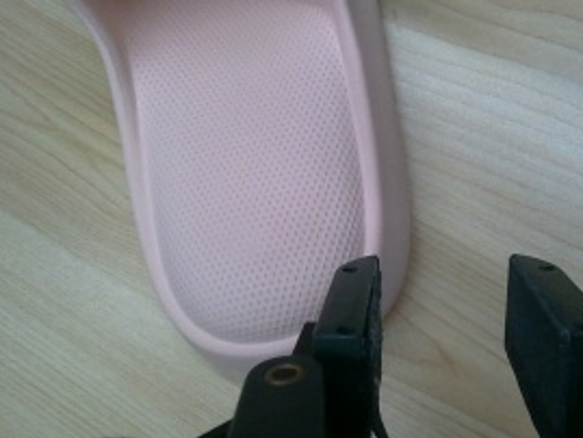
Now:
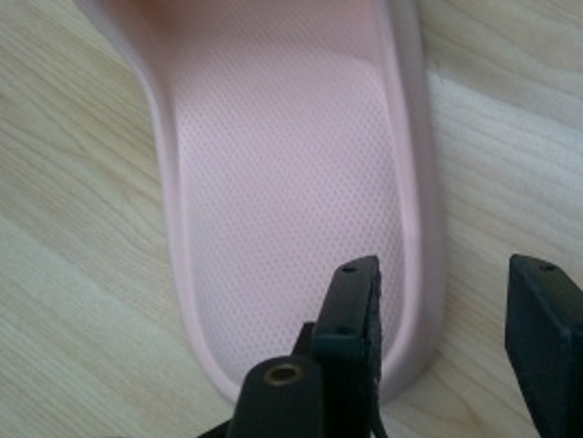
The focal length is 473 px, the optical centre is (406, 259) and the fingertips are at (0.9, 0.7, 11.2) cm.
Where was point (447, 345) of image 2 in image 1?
[415, 288]
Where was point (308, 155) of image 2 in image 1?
[265, 106]
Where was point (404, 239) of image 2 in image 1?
[364, 192]
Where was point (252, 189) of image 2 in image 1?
[210, 143]
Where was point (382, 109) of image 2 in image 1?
[335, 53]
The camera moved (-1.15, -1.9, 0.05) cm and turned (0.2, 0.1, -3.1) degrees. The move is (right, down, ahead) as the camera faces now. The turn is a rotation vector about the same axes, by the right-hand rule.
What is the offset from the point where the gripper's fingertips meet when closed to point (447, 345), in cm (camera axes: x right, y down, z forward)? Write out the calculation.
Same point in image 1: (415, 288)
Lens distortion: small
Without the rotation = (415, 288) rotated by (-0.2, -0.1, 3.1) degrees = (413, 290)
Disparity in y = 290 - 345 = -55 px
Pixels from centre = 290 - 259 = 31 px
Depth = (focal length × move down - pixels from centre × move ahead) / disparity = (473 × (-1.9) - 31 × 0.05) / (-55) = (-898.7 - 1.55) / (-55) = -900.25 / (-55) = 16.4 cm
Right of the camera = (x - centre x) × depth / focal length = (447 - 406) × 16.4 / 473 = 1.4 cm
Down from the camera = (y - centre y) × depth / focal length = (345 - 259) × 16.4 / 473 = 3.0 cm
From the fingertips = (right, down, depth) - fingertips = (1.4, 3.0, 16.4) - (0.9, 0.7, 11.2) = (0.5, 2.3, 5.2) cm
Would closing now pinch that exact spot? no
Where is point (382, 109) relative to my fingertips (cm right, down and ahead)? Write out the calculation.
Same point in image 1: (335, 53)
Lens distortion: small
Without the rotation = (335, 53) rotated by (-0.2, -0.1, 3.1) degrees = (345, 51)
Disparity in y = 51 - 109 = -58 px
Pixels from centre = 51 - 259 = -208 px
Depth = (focal length × move down - pixels from centre × move ahead) / disparity = (473 × (-1.9) - (-208) × 0.05) / (-58) = (-898.7 - (-10.4)) / (-58) = -888.3 / (-58) = 15.3 cm
Right of the camera = (x - centre x) × depth / focal length = (382 - 406) × 15.3 / 473 = -0.8 cm
Down from the camera = (y - centre y) × depth / focal length = (109 - 259) × 15.3 / 473 = -4.9 cm
From the fingertips = (right, down, depth) - fingertips = (-0.8, -4.9, 15.3) - (0.9, 0.7, 11.2) = (-1.7, -5.6, 4.1) cm
Would closing now pinch that exact spot? no
